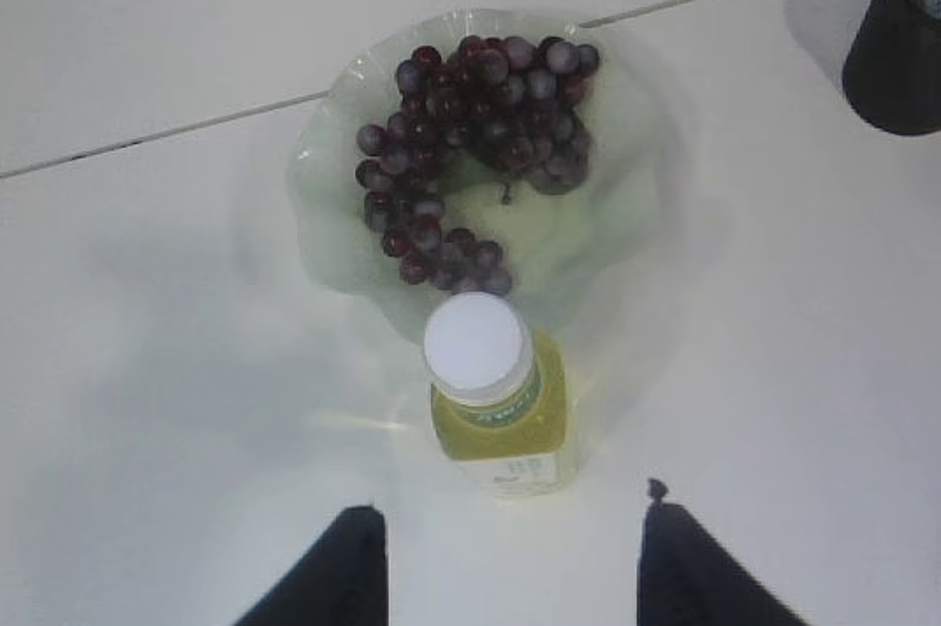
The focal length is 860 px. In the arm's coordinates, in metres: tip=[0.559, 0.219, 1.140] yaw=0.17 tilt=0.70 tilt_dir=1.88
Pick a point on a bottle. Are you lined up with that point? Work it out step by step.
Bottle: at (500, 396)
Spot straight below the gripper: (580, 618)
Gap right in the image ≈ -0.024 m
Gap up in the image ≈ 0.075 m
Image right, in the arm's axes = (cos(yaw), sin(yaw)) = (cos(0.17), sin(0.17)) = (0.986, 0.169)
Image up, in the arm's axes = (-sin(yaw), cos(yaw)) = (-0.169, 0.986)
Move = gap right × image right + gap up × image up = -0.024 × (0.986, 0.169) + 0.075 × (-0.169, 0.986) = (-0.036, 0.070) m
Goal = tip + move = (0.559, 0.219) + (-0.036, 0.070) = (0.523, 0.289) m
Distance to move = √((-0.036)² + 0.070²) = 0.079 m
Lined up (within 0.02 m)? 0.079 ≥ 0.02, so no
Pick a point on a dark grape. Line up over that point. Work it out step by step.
Dark grape: at (372, 136)
Spot straight below the gripper: (580, 618)
Gap right in the image ≈ -0.117 m
Gap up in the image ≈ 0.273 m
Image right, in the arm's axes = (cos(yaw), sin(yaw)) = (cos(0.17), sin(0.17)) = (0.986, 0.169)
Image up, in the arm's axes = (-sin(yaw), cos(yaw)) = (-0.169, 0.986)
Move = gap right × image right + gap up × image up = -0.117 × (0.986, 0.169) + 0.273 × (-0.169, 0.986) = (-0.161, 0.249) m
Goal = tip + move = (0.559, 0.219) + (-0.161, 0.249) = (0.398, 0.468) m
Distance to move = √((-0.161)² + 0.249²) = 0.297 m
Lined up before the move (within 0.02 m)? 0.297 ≥ 0.02, so no
